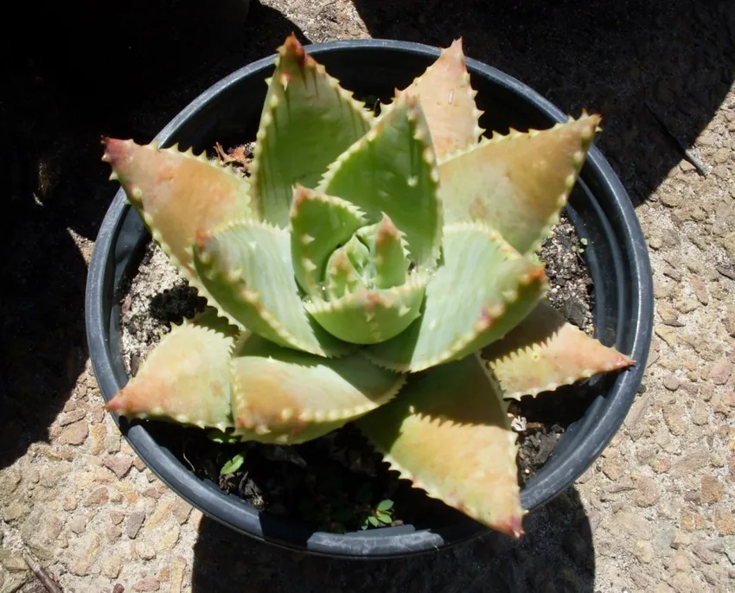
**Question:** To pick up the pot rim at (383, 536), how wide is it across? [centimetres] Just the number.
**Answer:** 19.5

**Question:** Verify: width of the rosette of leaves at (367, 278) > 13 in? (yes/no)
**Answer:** No.

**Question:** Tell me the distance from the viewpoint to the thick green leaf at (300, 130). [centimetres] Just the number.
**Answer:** 34.6

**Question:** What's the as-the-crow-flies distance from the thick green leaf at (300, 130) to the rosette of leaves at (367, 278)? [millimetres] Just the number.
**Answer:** 53

